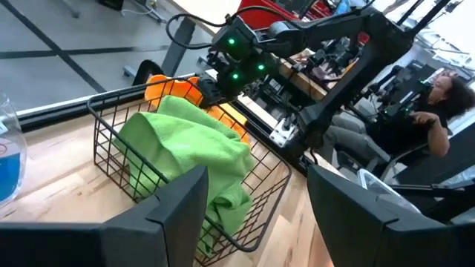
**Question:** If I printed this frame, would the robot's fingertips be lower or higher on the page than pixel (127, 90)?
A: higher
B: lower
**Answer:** B

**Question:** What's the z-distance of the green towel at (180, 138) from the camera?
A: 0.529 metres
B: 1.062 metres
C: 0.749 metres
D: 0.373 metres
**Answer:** D

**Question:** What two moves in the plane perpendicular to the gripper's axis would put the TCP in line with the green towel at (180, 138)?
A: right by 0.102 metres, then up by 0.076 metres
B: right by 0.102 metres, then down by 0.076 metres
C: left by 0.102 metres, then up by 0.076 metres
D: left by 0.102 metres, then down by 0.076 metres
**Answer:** D

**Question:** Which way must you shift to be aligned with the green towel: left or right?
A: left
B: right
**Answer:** A

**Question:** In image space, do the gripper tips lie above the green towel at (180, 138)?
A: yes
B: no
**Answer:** B

